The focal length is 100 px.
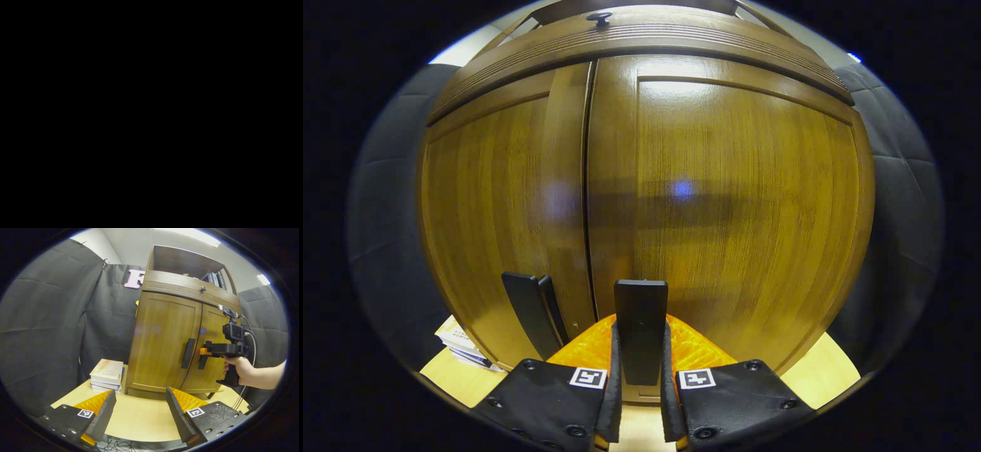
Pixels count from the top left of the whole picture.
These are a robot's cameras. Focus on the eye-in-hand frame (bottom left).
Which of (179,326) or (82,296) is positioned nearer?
(179,326)

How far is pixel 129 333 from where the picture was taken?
0.882m

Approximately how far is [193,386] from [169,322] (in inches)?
14.57

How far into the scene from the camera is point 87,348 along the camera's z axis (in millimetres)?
858

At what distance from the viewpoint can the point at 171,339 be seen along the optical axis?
0.415 metres

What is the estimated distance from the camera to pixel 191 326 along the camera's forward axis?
0.403m

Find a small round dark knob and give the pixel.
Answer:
[203, 288]

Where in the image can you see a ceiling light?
(189, 232)

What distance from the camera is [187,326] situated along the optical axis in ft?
1.328

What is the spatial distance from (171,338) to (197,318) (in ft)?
0.507

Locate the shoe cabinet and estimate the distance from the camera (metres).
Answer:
[177, 330], 0.409 metres

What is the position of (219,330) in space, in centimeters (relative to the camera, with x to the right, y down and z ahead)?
(33.6, -5.2, 39.0)

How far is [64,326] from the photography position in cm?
57.9

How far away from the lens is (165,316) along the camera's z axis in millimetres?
400

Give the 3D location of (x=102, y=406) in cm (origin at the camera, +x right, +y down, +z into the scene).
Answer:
(-5.3, 9.0, 8.3)

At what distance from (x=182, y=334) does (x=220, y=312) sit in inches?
9.89

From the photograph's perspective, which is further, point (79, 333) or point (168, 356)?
point (79, 333)

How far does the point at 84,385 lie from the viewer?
17.85 inches

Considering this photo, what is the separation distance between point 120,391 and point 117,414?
0.609ft
